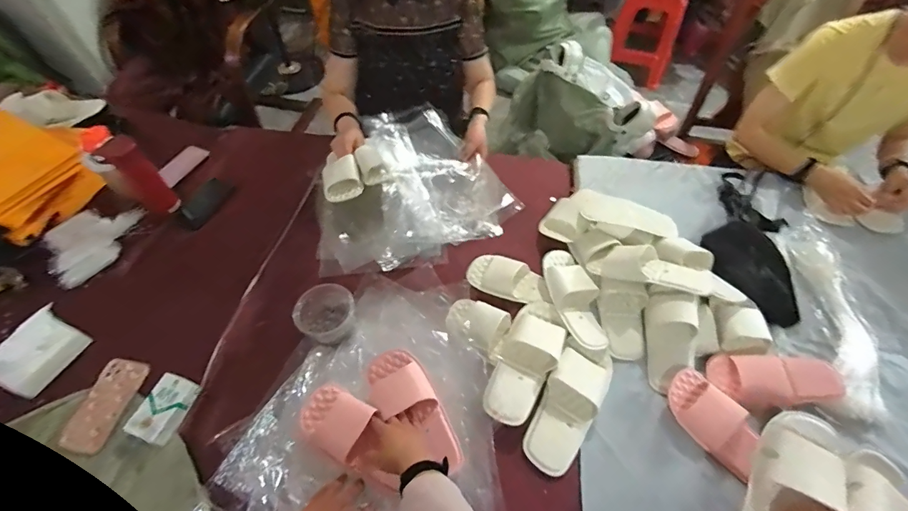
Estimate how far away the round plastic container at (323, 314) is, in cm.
80.3
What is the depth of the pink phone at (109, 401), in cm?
73.1
